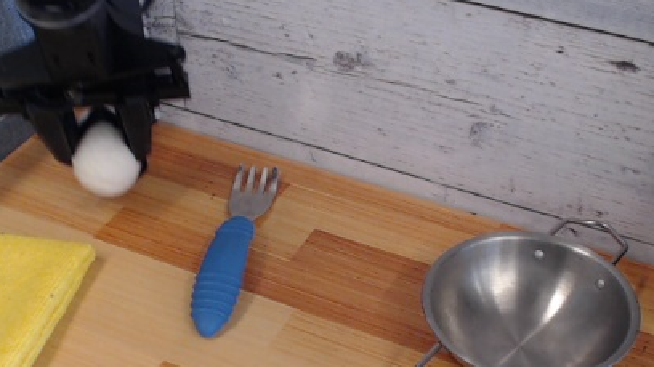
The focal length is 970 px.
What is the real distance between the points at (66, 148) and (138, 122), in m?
0.045
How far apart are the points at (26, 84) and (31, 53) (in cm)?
1.5
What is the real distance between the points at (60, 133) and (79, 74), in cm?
4.3
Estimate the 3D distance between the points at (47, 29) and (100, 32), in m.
0.032
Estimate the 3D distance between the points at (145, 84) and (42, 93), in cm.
5.2
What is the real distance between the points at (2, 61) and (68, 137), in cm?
5.4
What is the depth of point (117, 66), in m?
0.481
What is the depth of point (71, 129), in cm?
53.2
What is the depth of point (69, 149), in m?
0.523
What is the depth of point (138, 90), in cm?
49.2
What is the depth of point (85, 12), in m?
0.437
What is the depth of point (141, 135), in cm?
51.6
